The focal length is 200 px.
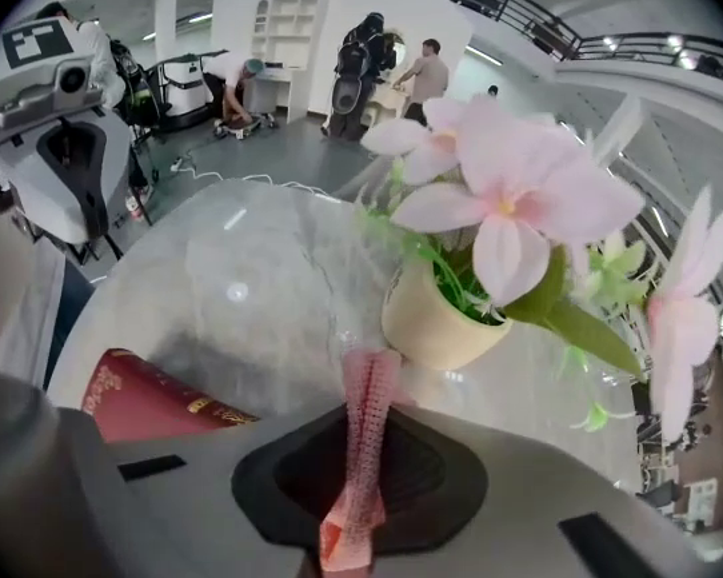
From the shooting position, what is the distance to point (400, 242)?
0.413 feet

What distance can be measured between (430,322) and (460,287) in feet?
0.124

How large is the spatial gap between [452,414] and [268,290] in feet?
0.695

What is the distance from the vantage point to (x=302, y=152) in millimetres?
1845

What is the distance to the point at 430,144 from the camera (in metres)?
0.066

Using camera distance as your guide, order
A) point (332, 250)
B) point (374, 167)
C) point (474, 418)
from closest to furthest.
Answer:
point (474, 418), point (332, 250), point (374, 167)

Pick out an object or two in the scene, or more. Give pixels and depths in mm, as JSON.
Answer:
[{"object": "cloth", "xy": [366, 430], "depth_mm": 77}]

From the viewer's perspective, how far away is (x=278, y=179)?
151.1 centimetres

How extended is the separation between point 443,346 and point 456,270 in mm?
62

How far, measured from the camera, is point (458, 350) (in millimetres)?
142

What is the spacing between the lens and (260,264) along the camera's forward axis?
0.650 ft

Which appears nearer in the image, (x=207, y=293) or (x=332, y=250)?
(x=207, y=293)

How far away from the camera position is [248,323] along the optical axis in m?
0.163

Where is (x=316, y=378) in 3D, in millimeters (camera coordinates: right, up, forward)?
(-37, -73, 153)

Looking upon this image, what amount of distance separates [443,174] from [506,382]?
0.783ft

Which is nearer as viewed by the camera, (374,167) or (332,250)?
(332,250)

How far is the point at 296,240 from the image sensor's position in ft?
0.743

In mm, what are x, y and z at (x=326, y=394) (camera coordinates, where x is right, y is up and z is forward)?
(-29, -84, 147)
